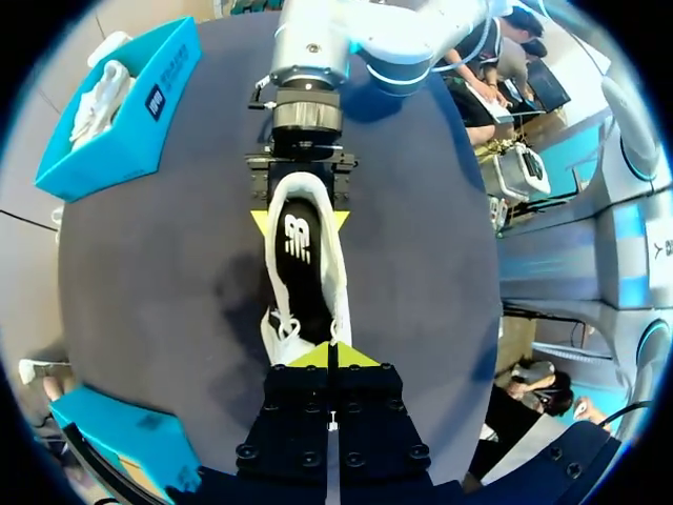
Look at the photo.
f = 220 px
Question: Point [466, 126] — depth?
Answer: 79.5 cm from the camera.

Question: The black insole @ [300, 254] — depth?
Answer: 26.6 cm from the camera.

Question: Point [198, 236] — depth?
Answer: 27.2 cm from the camera.

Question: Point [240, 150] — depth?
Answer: 29.6 cm from the camera.

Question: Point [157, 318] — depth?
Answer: 24.5 cm from the camera.

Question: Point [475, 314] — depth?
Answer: 35.6 cm from the camera.

